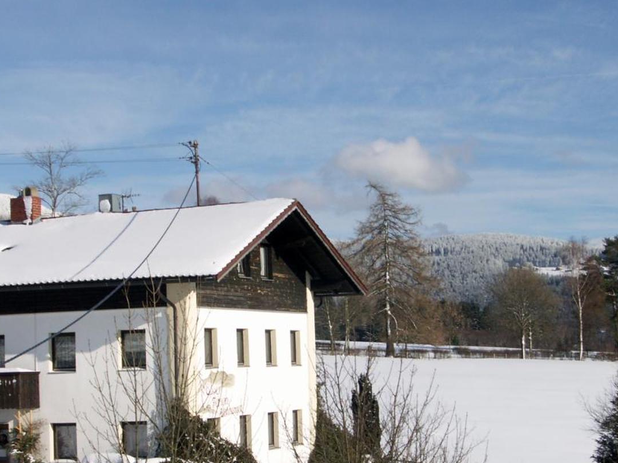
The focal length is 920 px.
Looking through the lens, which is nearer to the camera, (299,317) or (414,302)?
(299,317)

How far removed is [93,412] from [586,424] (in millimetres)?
29592

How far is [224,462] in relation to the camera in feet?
74.2

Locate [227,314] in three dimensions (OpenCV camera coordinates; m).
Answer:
(-2.43, 2.49, 27.34)

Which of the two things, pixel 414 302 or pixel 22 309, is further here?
pixel 414 302

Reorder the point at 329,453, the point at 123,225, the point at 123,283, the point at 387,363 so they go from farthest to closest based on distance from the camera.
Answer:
the point at 387,363 > the point at 123,225 > the point at 123,283 > the point at 329,453

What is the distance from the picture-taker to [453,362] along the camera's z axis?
71.9 meters

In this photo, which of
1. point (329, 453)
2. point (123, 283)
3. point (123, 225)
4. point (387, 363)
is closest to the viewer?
point (329, 453)

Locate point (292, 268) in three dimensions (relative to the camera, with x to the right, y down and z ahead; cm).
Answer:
(-58, 128, 3185)

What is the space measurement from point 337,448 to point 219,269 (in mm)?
14159

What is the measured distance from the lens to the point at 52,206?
6631cm

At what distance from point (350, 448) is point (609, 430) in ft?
64.0

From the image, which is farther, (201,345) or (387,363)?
(387,363)

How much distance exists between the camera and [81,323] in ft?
86.3

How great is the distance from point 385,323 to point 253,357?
37.7 m

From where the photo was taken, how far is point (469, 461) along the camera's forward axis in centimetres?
3775

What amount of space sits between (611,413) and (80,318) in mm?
16436

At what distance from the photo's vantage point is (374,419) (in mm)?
12513

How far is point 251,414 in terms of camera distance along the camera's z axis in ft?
92.2

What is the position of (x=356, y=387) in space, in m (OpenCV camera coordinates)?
(0.61, 2.00, 11.71)

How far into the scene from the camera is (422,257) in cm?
6858

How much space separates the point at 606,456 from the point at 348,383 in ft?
26.1

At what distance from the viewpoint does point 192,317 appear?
24776 mm
